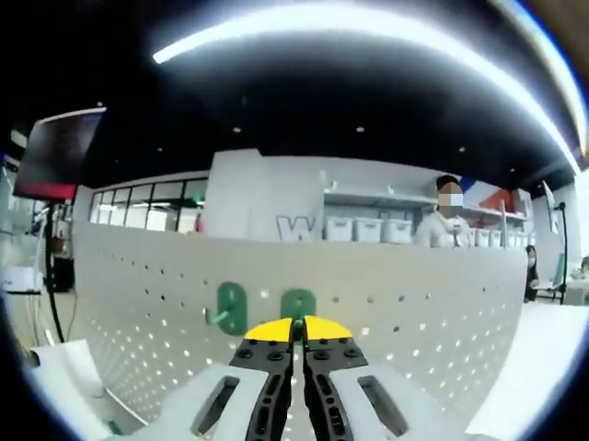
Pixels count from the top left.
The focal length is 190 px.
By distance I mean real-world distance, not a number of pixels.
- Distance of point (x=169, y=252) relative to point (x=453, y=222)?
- approximately 156.4 cm
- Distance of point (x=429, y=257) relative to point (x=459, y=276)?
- approximately 4.1 cm
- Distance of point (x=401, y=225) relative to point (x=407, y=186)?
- approximately 108.9 cm
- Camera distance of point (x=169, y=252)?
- approximately 14.8 cm
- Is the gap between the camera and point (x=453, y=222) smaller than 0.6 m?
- no
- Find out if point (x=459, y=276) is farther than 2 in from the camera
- yes
